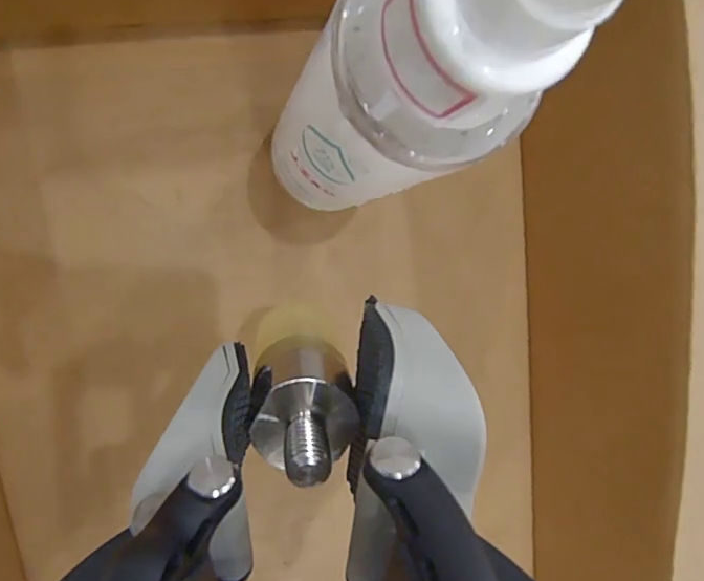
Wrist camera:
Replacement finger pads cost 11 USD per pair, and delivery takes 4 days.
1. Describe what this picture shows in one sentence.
A two-fingered gripper has its fingers around a shiny metal part with a threaded end, with a white-capped bottle nearby, all in what looks like a cardboard box.
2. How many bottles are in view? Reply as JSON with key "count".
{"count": 1}
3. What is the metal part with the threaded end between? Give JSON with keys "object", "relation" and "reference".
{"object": "threaded metal part", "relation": "between", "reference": "gripper fingers"}
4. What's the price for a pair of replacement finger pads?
A pair of replacement finger pads costs 11 USD.
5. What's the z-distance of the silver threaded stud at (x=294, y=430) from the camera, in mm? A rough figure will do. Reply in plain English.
The silver threaded stud at (x=294, y=430) appears at a camera distance of 104 millimeters.
